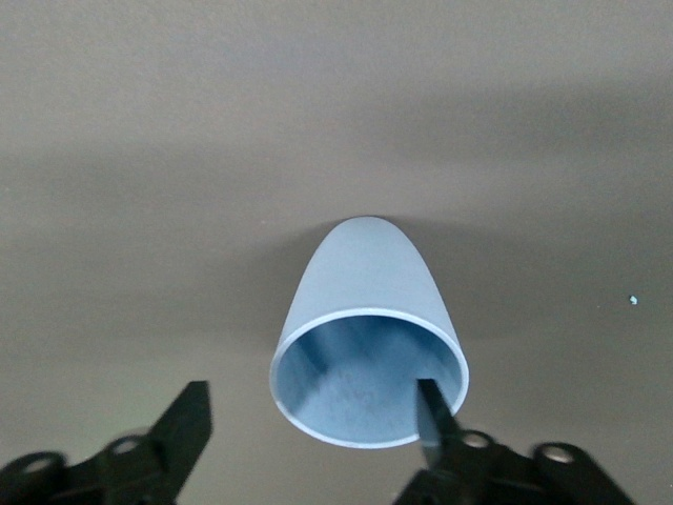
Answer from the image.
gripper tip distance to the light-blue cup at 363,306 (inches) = 2.2
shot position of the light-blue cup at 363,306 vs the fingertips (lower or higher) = higher
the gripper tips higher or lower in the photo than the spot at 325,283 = lower
